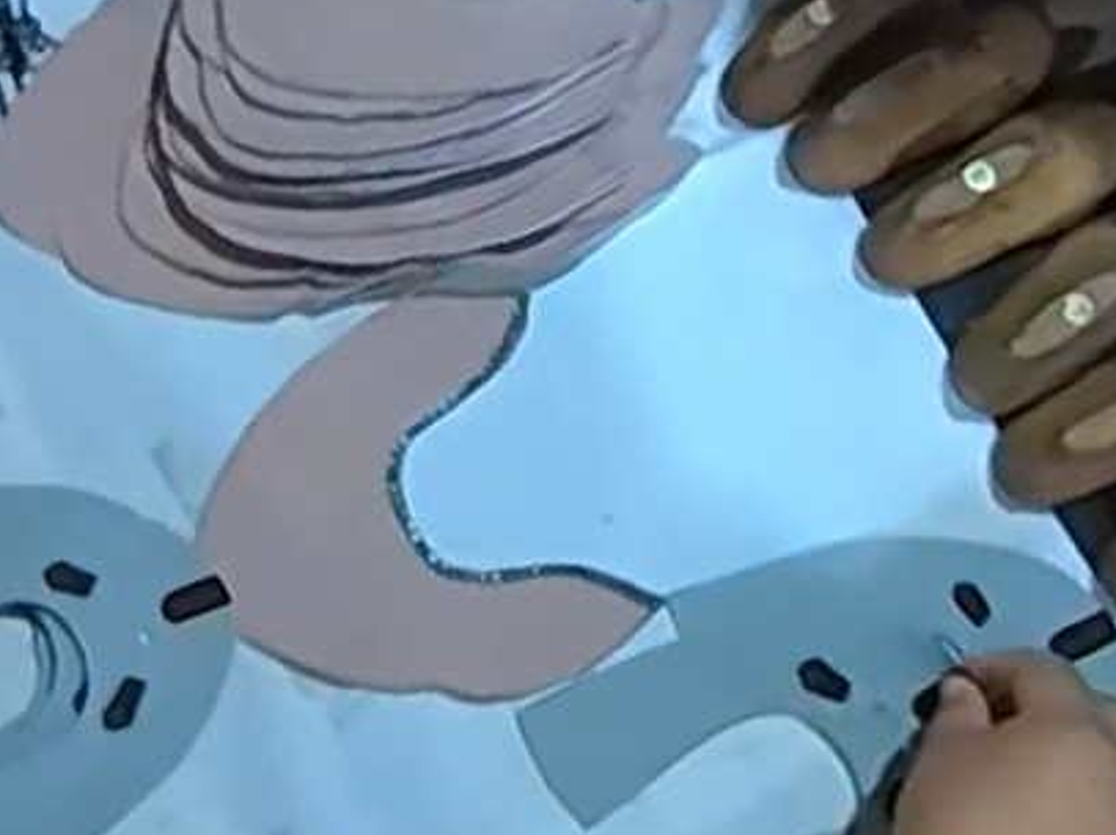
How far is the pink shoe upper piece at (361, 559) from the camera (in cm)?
67.5
